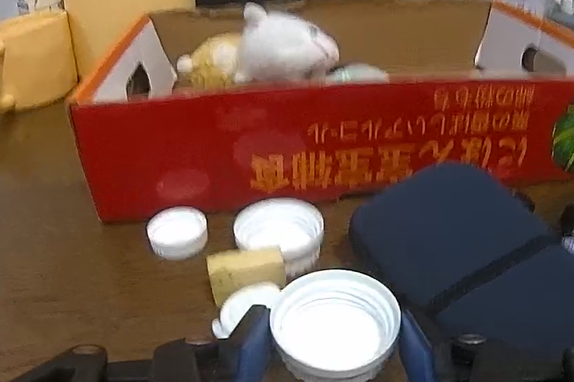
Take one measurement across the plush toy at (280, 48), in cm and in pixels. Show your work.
Real size ≈ 6.1 cm
Edges: (240, 42), (338, 57)
Size in the image = sqrt((338 - 240)^2 + (57 - 42)^2) = 99 px
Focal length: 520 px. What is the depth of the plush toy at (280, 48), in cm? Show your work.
Depth = focal length * real size / size in the image = 520 * 6.1 / 99 = 32.0 cm
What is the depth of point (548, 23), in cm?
37.2
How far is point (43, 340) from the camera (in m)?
0.189
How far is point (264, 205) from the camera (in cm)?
24.7
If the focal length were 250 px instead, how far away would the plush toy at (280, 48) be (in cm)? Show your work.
Depth = focal length * real size / size in the image = 250 * 6.1 / 99 = 15.4 cm
